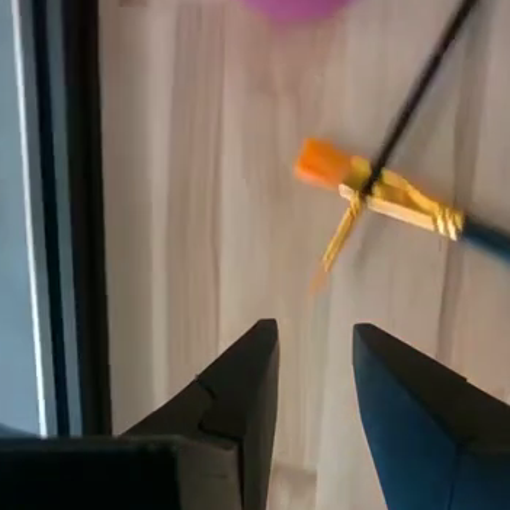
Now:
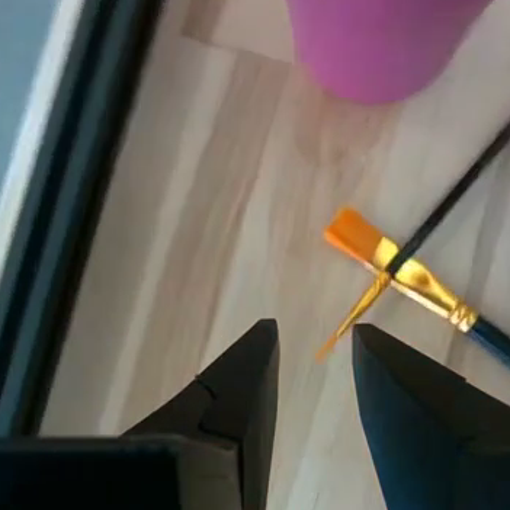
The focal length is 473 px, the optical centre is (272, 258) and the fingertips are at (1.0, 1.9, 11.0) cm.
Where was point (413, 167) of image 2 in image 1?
[371, 73]
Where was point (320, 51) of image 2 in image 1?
out of view
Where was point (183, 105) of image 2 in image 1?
[140, 75]
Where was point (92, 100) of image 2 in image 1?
[55, 102]
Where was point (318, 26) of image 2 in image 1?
out of view
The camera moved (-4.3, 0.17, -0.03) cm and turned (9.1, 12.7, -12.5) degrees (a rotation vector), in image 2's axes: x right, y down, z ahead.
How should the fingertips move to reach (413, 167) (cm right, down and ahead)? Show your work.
Match in image 1: (371, 73)
Lens distortion: small
Corrected for the turn = (371, 73) rotated by (-9.1, -12.7, 12.5) degrees = (290, 171)
Disparity in x = 290 - 413 = -123 px
Pixels from centre = 290 - 272 = 18 px
Depth = (focal length * move right - pixels from centre * move ahead) / disparity = (473 * (-4.3) - 18 * (-0.03)) / (-123) = (-2033.9 - (-0.54)) / (-123) = -2033.36 / (-123) = 16.5 cm
Right of the camera = (x - centre x) * depth / focal length = (413 - 272) * 16.5 / 473 = 4.9 cm
Down from the camera = (y - centre y) * depth / focal length = (167 - 258) * 16.5 / 473 = -3.2 cm
Offset = (right, down, depth) - fingertips = (4.9, -3.2, 16.5) - (1.0, 1.9, 11.0) = (3.9, -5.1, 5.5) cm
Between the fingers? no
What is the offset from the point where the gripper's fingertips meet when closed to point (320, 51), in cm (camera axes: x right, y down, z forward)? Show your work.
Match in image 1: out of view, so can't triangulate
Depth by eye ≈ 14.2 cm
Right of the camera = (x - centre x) * depth / focal length = (320 - 272) * 14.2 / 473 = 1.4 cm
Down from the camera = (y - centre y) * depth / focal length = (51 - 258) * 14.2 / 473 = -6.2 cm
Offset = (right, down, depth) - fingertips = (1.4, -6.2, 14.2) - (1.0, 1.9, 11.0) = (0.4, -8.1, 3.2) cm
Between the fingers? no
